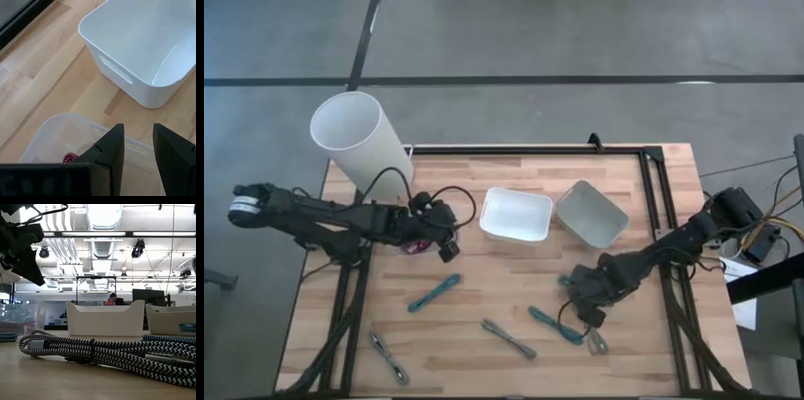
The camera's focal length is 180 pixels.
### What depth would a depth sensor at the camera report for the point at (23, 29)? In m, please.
0.367 meters

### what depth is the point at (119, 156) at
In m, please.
0.076 meters

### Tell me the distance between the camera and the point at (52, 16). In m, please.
0.367 meters

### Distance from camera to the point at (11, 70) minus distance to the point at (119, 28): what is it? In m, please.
0.055 meters

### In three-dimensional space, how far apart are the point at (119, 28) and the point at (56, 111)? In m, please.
0.160 meters

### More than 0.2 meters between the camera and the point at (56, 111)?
yes

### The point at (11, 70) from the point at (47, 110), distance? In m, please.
0.110 meters

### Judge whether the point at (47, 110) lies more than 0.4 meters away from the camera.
no

